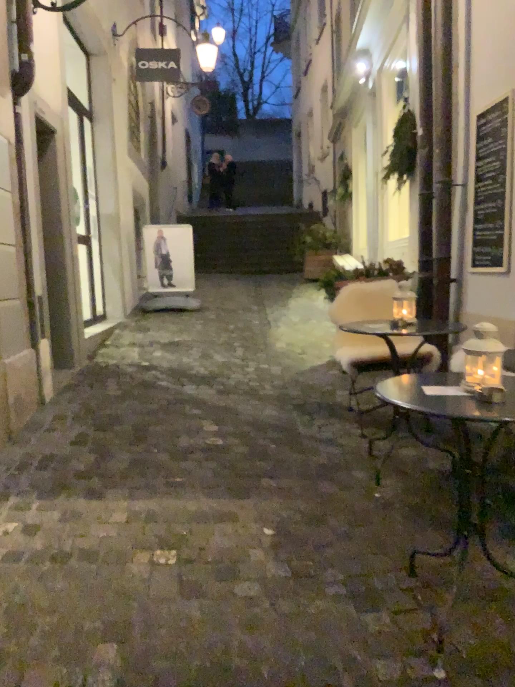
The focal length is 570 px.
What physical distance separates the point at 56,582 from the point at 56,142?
359 cm

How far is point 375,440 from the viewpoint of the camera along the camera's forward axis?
325 centimetres

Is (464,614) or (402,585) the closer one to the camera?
(464,614)

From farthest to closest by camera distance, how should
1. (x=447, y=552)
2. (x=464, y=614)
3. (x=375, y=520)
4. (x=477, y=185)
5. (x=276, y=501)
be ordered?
(x=477, y=185)
(x=276, y=501)
(x=375, y=520)
(x=447, y=552)
(x=464, y=614)

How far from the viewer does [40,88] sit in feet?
13.8

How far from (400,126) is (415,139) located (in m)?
0.57

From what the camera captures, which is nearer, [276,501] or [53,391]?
[276,501]

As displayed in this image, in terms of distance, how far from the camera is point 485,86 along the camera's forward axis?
337 centimetres

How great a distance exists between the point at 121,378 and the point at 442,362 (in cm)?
260

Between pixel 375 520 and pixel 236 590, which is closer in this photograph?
pixel 236 590

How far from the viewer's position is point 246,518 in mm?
2477

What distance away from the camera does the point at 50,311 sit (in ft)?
15.1

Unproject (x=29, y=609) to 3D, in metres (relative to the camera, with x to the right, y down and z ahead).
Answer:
(-0.74, 0.89, 1.88)

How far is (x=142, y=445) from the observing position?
320 centimetres

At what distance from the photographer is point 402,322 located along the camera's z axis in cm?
306

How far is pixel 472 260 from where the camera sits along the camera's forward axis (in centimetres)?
362

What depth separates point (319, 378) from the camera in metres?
4.52

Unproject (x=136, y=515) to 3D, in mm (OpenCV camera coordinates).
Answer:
(-515, 771, 2471)

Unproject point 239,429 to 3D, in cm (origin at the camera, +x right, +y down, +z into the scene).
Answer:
(-11, 57, 349)

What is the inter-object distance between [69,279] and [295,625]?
3.62 m

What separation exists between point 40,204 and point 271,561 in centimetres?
341

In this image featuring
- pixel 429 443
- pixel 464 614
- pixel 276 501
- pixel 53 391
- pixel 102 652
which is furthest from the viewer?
pixel 53 391

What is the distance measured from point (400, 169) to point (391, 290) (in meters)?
1.74
